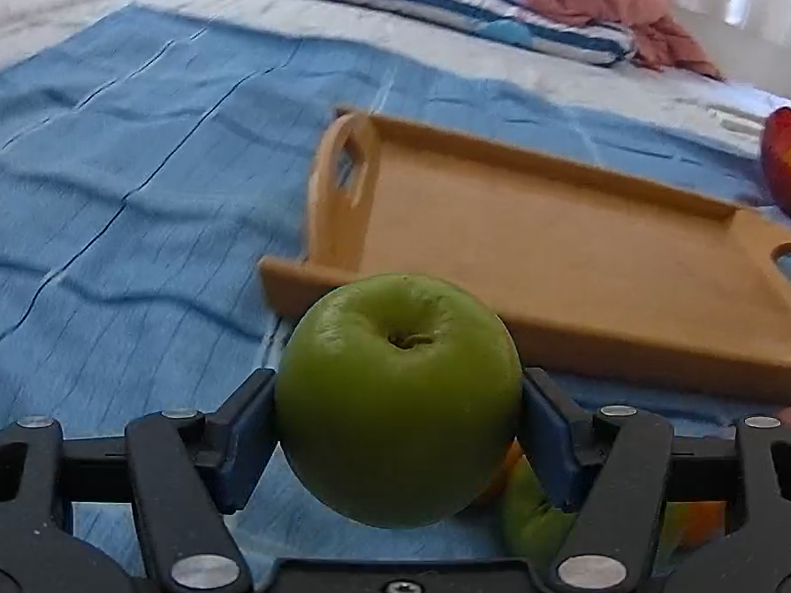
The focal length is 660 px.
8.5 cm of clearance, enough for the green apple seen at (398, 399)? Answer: Yes
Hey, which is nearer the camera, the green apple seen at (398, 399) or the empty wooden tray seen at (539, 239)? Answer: The green apple
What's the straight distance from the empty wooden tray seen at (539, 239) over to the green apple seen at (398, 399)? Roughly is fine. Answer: 0.30 m
